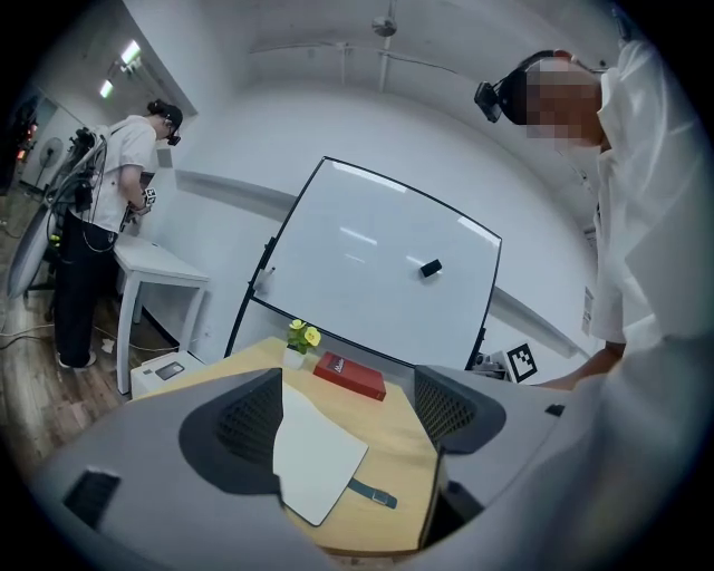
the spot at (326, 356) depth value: 63 cm
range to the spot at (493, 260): 84 cm
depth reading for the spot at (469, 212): 105 cm
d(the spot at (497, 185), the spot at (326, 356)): 186 cm
